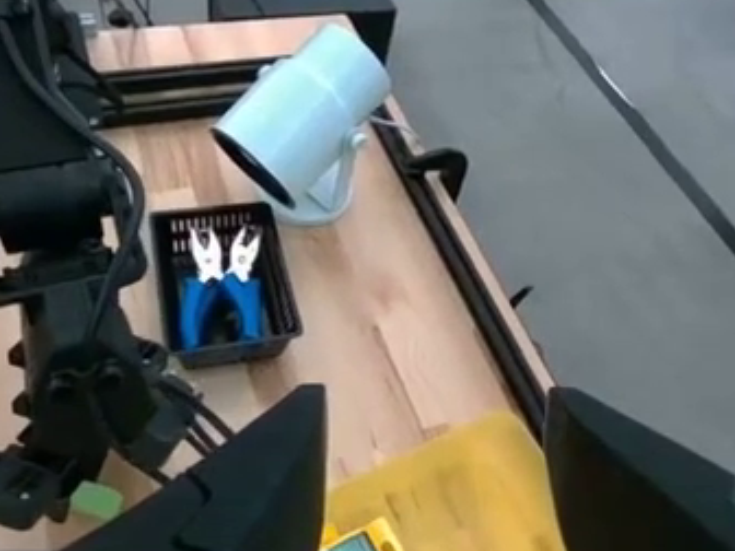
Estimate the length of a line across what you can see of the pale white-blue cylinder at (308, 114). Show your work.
True size ~ 12.5 cm
Endpoints: (268, 65), (354, 171)
Apparent size = sqrt((354 - 268)**2 + (171 - 65)**2) = 136 px
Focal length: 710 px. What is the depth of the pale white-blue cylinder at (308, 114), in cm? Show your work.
Depth = focal length * true size / apparent size = 710 * 12.5 / 136 = 65.3 cm
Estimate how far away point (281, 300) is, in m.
0.631
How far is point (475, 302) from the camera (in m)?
0.703
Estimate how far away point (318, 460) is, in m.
0.095
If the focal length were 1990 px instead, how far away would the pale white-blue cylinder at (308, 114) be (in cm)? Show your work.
Depth = focal length * true size / apparent size = 1990 * 12.5 / 136 = 182.9 cm
